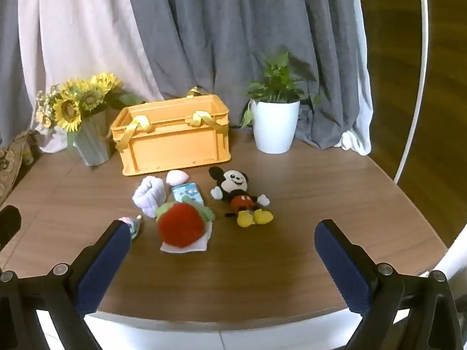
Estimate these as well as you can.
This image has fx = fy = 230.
Would a sleeve tailored to the white pot @ (274, 120) be too loose on the red plush?
Yes

Would turning the camera right swing it toward or away from the white cloth @ (77, 25)?
Away from

Counting pixel columns from the left edge, does the white cloth @ (77, 25) come before the middle column?
Yes

If the length of the white pot @ (274, 120) is found by multiplying the length of the red plush by some factor, would a factor smaller than 1 be wrong?
Yes

